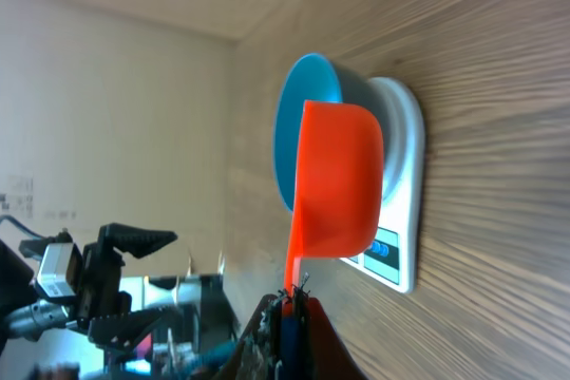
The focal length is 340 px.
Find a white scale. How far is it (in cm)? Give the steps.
Position in the image: (385, 262)
Opposite edges: (376, 280), (406, 88)
Size in pixels = sqrt((406 - 376)^2 + (280 - 88)^2) = 194 px
Actual size ≈ 20.5 cm
Depth = focal length * actual size / size in pixels = 340 * 20.5 / 194 = 35.9 cm
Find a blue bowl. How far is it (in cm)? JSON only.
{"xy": [322, 82], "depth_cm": 38.7}
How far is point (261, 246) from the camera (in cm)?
79.9
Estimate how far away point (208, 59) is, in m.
1.03
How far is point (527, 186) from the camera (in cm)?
24.6
